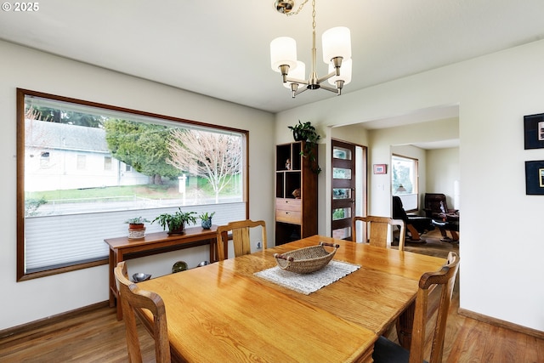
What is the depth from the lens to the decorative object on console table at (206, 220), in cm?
315.9
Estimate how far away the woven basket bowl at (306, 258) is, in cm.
141.1
